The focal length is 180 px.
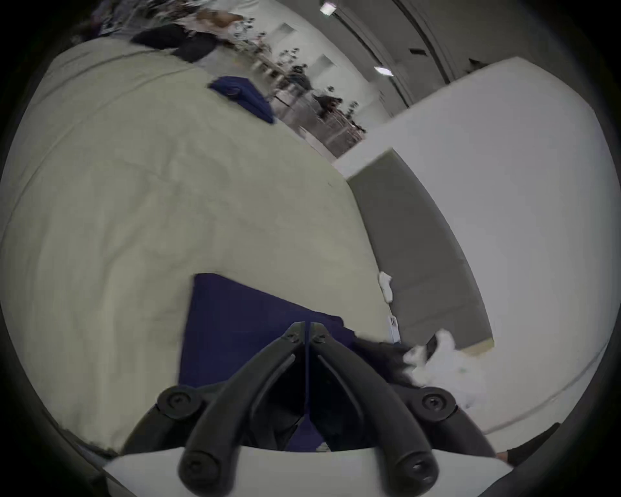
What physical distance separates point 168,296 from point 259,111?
0.747 meters

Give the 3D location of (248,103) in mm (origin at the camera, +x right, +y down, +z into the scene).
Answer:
(-245, -574, 547)

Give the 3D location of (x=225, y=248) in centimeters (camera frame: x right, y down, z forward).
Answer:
(-13.6, -0.2, 27.3)

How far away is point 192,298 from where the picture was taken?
0.195 meters

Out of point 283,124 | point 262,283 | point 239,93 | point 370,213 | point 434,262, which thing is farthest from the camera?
point 370,213

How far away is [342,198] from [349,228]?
211mm

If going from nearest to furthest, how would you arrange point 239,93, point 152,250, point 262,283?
point 152,250 < point 262,283 < point 239,93

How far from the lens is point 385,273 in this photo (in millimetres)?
750

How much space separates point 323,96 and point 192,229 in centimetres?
727.0

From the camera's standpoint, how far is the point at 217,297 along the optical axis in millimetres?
220

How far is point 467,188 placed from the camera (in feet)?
2.212

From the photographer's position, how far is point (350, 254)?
0.630 meters

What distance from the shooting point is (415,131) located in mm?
1026

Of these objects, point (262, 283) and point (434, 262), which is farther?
point (434, 262)

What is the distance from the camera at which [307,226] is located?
0.492 m

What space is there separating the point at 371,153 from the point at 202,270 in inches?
57.03

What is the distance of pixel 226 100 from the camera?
19.19 inches

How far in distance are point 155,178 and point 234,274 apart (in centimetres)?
20.7

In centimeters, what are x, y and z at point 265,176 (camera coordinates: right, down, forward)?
(-11.8, -19.0, 44.9)

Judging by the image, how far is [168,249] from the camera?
198mm

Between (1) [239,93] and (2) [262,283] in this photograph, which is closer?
(2) [262,283]

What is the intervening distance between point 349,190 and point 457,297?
83.1 cm

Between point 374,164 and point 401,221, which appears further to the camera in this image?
point 374,164
